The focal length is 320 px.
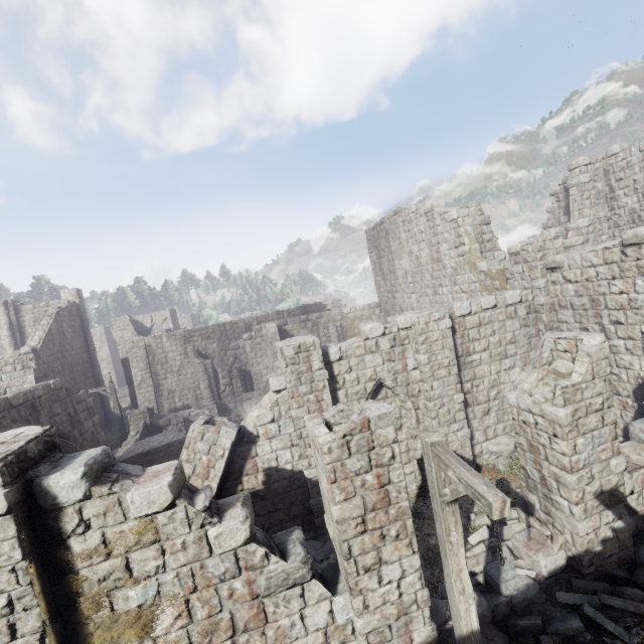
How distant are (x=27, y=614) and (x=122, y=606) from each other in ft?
3.67

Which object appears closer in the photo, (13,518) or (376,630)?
(13,518)

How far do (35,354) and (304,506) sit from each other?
2190 centimetres

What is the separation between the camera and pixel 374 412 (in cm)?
527

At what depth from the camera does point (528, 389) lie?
7.25 meters

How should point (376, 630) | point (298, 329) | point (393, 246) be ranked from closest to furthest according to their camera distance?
point (376, 630) → point (393, 246) → point (298, 329)

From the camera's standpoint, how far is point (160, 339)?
2594 centimetres

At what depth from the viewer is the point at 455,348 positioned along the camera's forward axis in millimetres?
11625

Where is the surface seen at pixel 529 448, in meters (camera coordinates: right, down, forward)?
(4.57, 2.78, 7.08)

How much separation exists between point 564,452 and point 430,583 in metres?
4.49

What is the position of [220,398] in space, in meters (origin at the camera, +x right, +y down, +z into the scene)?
(-7.48, 5.70, 23.83)

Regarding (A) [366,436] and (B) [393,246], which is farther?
(B) [393,246]

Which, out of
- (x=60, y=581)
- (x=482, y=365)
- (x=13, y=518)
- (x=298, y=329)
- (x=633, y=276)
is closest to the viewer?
(x=13, y=518)

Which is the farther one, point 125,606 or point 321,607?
point 321,607

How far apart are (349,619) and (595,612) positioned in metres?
4.50

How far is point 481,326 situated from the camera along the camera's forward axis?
467 inches

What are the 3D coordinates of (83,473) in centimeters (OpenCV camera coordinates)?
(-337, 214, 455)

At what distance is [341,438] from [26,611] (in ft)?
15.3

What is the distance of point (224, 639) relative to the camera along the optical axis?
5.13m

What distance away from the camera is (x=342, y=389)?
1072 centimetres

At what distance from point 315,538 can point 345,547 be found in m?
5.65

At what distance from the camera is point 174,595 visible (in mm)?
4891

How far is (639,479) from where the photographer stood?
707 cm
